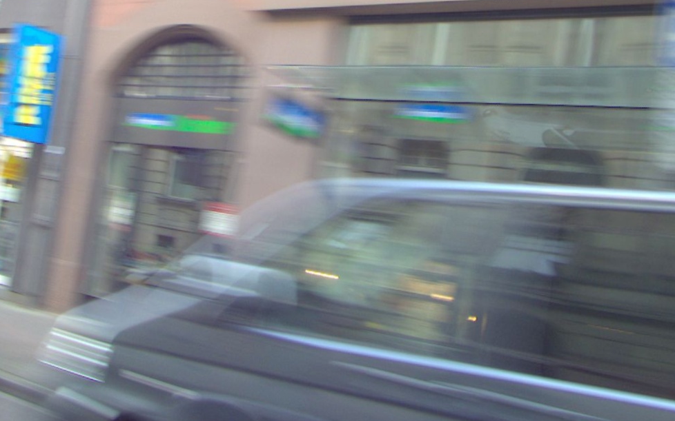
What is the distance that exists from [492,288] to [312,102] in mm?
5653

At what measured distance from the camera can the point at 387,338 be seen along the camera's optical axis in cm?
420

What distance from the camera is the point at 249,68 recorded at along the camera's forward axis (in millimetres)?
8737

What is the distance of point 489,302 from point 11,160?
9369 millimetres

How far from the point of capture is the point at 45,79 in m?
9.61

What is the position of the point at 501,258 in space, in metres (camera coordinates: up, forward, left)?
(-0.16, 2.53, -0.57)

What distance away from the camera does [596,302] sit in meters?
2.26

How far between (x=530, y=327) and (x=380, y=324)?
1987 mm

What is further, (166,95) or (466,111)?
(166,95)

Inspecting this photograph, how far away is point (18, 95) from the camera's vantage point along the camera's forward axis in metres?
9.30

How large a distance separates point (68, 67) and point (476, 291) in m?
8.84

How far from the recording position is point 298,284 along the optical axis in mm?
2825

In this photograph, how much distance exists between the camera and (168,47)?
944 centimetres

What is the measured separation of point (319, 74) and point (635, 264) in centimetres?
588

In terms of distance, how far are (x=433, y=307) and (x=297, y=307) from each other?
0.75 meters

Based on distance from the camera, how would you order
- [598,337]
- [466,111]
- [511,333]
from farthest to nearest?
1. [466,111]
2. [511,333]
3. [598,337]

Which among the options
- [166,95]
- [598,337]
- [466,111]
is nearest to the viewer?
[598,337]

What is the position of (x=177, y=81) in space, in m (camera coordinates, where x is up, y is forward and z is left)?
(1.75, 9.37, 2.26)

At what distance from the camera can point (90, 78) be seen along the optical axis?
9659 millimetres

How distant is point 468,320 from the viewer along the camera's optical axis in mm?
2447

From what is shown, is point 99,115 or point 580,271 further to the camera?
point 99,115

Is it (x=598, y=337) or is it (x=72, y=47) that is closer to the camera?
(x=598, y=337)

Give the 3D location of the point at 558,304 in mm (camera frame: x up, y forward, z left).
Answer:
(-292, 2311, -699)
